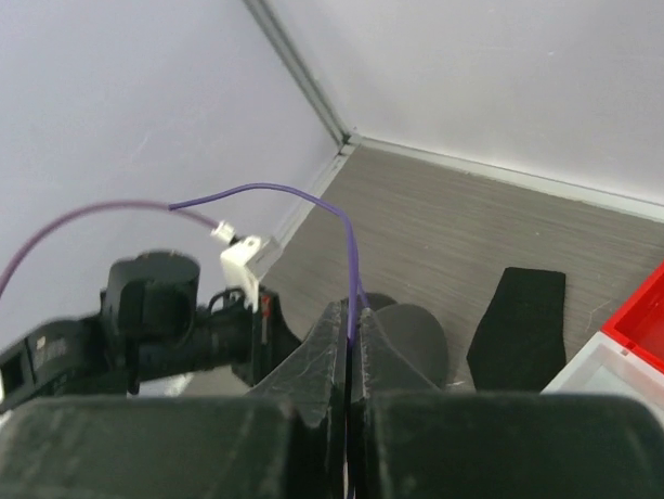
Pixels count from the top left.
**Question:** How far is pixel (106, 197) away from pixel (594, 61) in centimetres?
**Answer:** They're about 69.8cm apart.

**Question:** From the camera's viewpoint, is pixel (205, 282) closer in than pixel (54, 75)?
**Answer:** no

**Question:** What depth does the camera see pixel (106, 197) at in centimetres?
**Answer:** Roughly 74.3cm.

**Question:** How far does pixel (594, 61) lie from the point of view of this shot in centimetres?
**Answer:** Roughly 51.8cm.

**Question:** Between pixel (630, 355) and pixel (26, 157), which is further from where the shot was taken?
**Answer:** Pixel (26, 157) is deeper.

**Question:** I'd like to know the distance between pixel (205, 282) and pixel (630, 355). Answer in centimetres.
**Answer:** It's about 72.3cm.

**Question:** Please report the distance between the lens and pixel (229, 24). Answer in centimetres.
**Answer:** Depth: 78.8cm.

